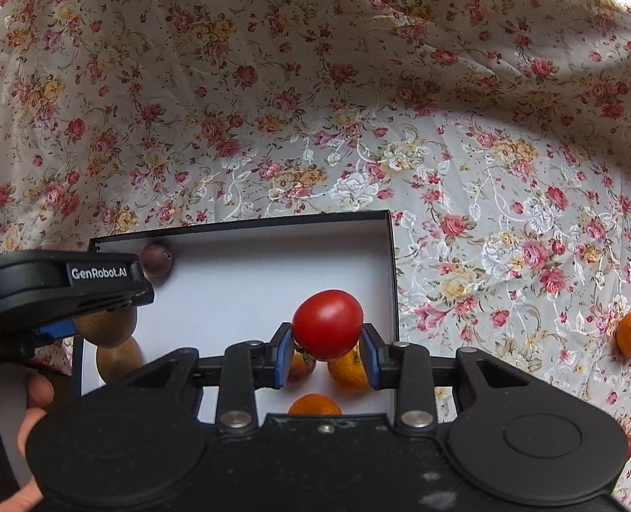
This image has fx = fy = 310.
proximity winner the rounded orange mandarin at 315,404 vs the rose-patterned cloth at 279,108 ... The rounded orange mandarin.
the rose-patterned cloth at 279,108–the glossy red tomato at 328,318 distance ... 28.0 centimetres.
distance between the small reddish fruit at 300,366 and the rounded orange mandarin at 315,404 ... 3.0 centimetres.
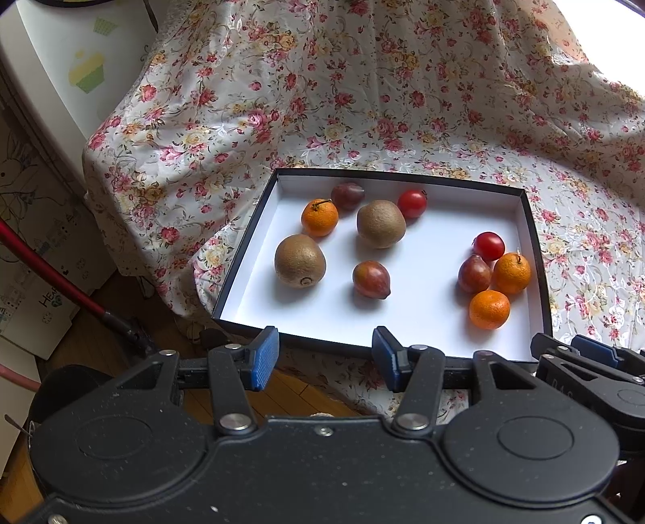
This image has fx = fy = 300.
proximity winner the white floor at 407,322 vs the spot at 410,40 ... The white floor at 407,322.
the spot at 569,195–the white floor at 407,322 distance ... 34.1 centimetres.
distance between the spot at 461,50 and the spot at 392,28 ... 11.6 centimetres.
